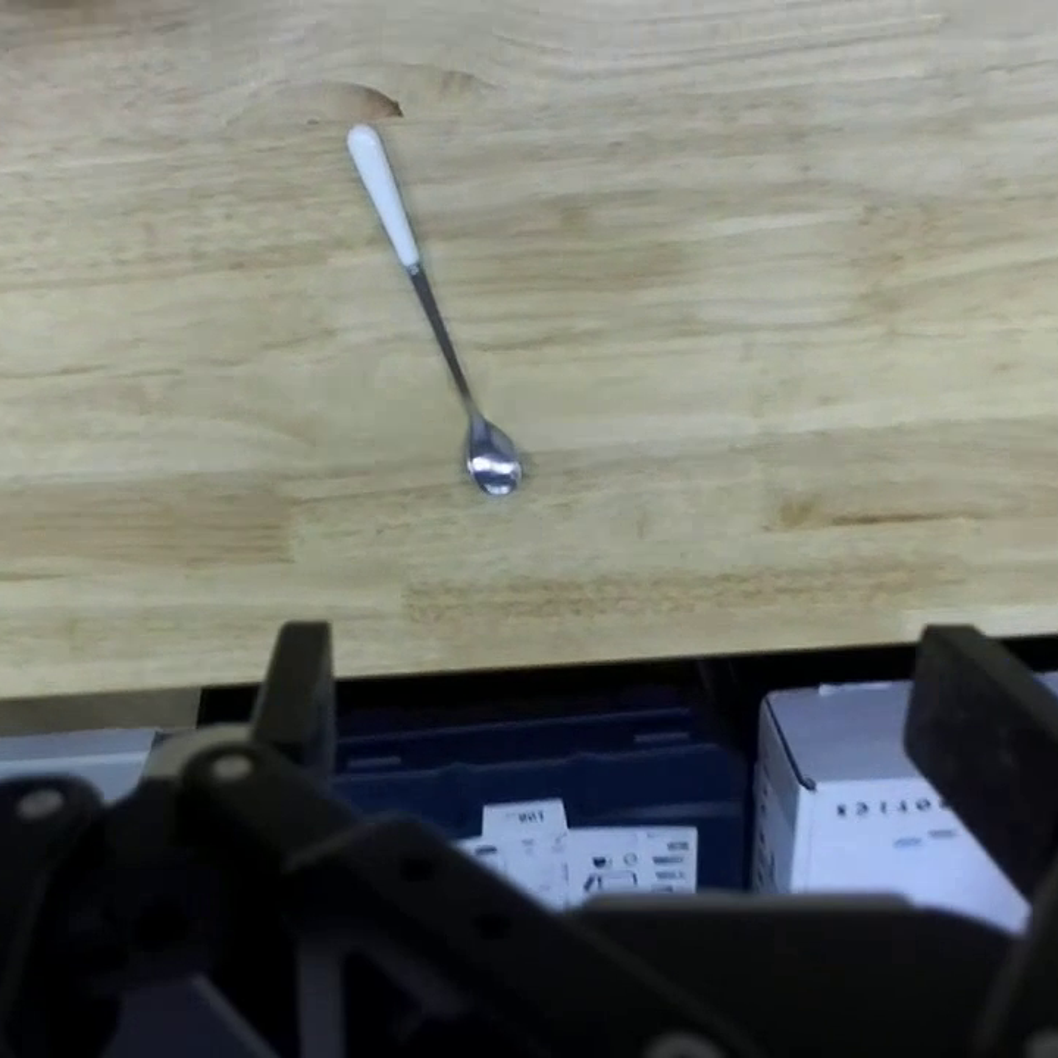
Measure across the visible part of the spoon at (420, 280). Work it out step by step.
Physical span ≈ 17.6 cm
Endpoints: (358, 125), (506, 495)
Span in the image = sqrt((506 - 358)^2 + (495 - 125)^2) = 399 px
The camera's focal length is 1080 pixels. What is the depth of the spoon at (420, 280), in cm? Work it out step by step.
Distance from the camera = focal length * physical span / span in the image = 1080 * 17.6 / 399 = 47.6 cm
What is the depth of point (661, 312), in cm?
48.5
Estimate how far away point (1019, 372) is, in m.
0.498
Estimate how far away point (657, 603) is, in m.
0.553
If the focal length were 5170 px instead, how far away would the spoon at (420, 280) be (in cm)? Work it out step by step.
Distance from the camera = focal length * physical span / span in the image = 5170 * 17.6 / 399 = 228.1 cm
